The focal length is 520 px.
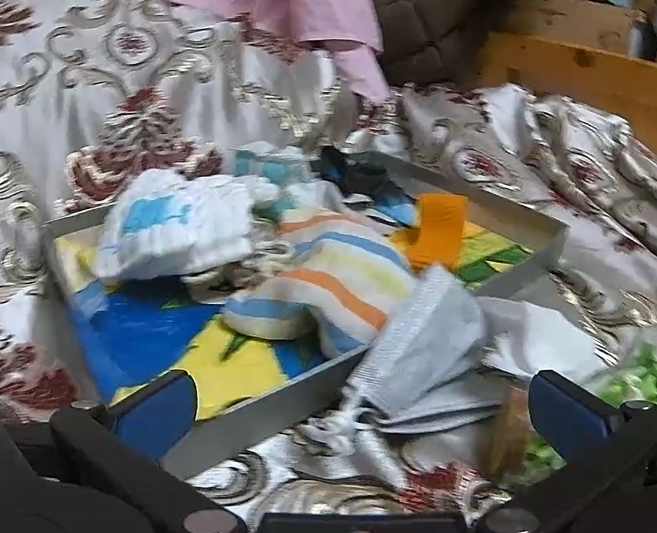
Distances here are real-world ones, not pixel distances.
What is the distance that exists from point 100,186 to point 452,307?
0.32 m

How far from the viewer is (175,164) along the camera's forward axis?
0.47 metres

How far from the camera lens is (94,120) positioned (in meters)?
0.42

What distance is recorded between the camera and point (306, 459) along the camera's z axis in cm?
23.3

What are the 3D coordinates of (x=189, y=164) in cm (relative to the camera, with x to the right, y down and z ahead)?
(-13.3, -9.6, 47.0)

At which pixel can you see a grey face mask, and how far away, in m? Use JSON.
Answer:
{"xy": [419, 349], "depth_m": 0.244}

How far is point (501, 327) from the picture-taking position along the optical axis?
0.25 m

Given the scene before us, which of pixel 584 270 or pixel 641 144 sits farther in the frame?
pixel 641 144

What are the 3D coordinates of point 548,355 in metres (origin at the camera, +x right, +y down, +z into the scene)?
(0.106, 0.044, 0.231)

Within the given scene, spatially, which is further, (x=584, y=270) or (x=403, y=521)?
(x=584, y=270)

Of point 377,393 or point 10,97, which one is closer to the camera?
point 377,393

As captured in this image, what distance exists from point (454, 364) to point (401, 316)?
1.54 inches

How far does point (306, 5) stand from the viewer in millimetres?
656

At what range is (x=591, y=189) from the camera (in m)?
0.46

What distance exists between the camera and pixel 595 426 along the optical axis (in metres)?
0.10

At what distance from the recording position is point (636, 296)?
34.4 cm

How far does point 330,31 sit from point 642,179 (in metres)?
0.45

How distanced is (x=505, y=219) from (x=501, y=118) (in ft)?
0.64
